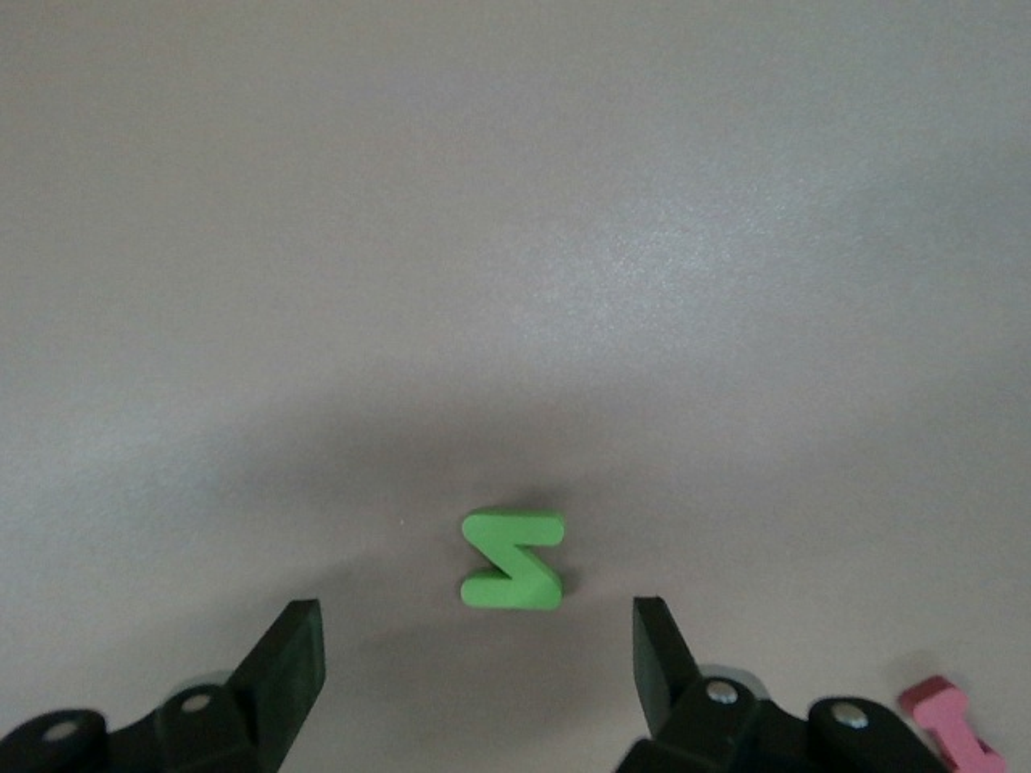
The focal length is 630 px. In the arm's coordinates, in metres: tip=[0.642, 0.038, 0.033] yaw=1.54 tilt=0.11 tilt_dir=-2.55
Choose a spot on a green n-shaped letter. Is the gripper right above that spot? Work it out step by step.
Green n-shaped letter: at (521, 580)
Spot straight below the gripper: (490, 575)
Error right in the picture: about 0.009 m
Error up in the picture: about -0.002 m
Picture right, in the arm's axes = (cos(yaw), sin(yaw)) = (cos(1.54), sin(1.54)) = (0.031, 1.000)
Picture up, in the arm's axes = (-sin(yaw), cos(yaw)) = (-1.000, 0.031)
Move = error right * picture right + error up * picture up = 0.009 * (0.031, 1.000) + (-0.002) * (-1.000, 0.031) = (0.002, 0.009) m
Goal = tip + move = (0.642, 0.038) + (0.002, 0.009) = (0.644, 0.047) m
Distance to move = sqrt(0.002^2 + 0.009^2) = 0.009 m
Lined up (within 0.02 m)? 0.009 < 0.02, so yes
